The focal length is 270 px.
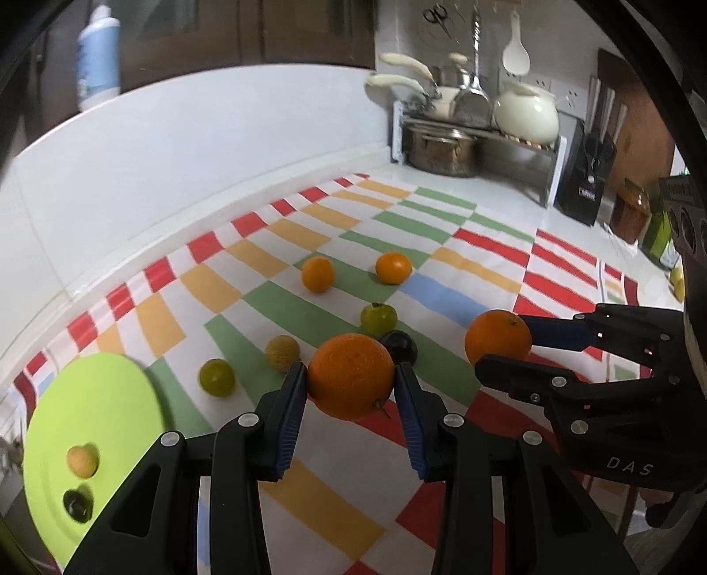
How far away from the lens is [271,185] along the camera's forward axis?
15.53 inches

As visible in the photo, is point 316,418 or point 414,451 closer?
point 414,451

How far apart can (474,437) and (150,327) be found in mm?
296

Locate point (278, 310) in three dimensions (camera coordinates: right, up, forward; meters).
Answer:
(-0.067, -0.009, 0.245)

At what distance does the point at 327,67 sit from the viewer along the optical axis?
0.358 meters

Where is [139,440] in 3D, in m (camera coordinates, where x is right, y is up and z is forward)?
(-0.152, -0.101, 0.131)

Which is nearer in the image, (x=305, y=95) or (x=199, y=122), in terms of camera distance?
(x=199, y=122)

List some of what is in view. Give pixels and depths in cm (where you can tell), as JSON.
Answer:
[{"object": "tan fruit", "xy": [283, 353], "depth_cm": 18.6}, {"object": "white tiled wall", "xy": [199, 146], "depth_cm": 28.0}, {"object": "small yellow fruit", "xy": [83, 460]}, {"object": "dark fruit", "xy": [400, 347], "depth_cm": 18.4}, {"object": "black knife block", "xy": [583, 177]}, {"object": "dish rack", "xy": [482, 133], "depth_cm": 44.7}]

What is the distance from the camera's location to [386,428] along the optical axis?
0.161 m

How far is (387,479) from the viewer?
0.443 feet

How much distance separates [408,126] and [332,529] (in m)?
0.698

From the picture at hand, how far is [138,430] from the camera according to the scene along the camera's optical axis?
0.448 ft

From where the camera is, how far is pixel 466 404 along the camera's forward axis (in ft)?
0.554

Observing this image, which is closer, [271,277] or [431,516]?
[431,516]

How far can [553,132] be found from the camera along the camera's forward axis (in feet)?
1.195

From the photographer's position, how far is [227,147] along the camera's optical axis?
313 mm

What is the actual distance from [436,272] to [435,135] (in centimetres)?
40.8

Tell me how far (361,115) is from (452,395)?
1.863 feet
